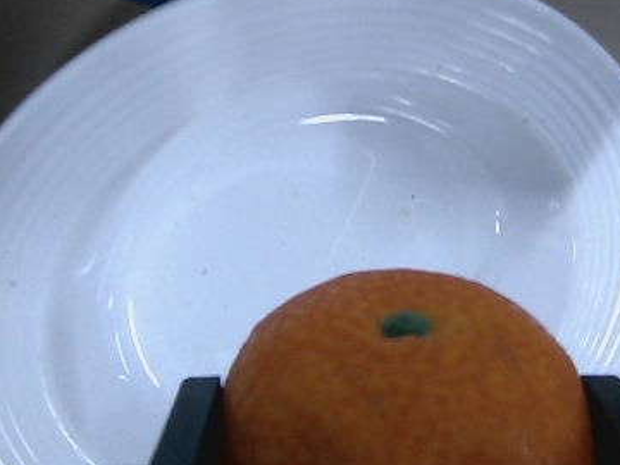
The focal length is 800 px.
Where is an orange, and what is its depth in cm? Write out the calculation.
Position in the image: (403, 405)
Edges: (224, 403), (584, 403)
Size in the image = 584 - 224 = 360 px
Real size ≈ 6.5 cm
Distance = focal length × real size / size in the image = 800 × 6.5 / 360 = 14.4 cm
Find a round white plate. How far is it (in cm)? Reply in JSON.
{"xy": [291, 126], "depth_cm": 22.7}
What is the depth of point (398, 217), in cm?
25.8
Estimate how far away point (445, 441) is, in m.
0.128
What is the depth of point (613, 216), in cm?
25.1
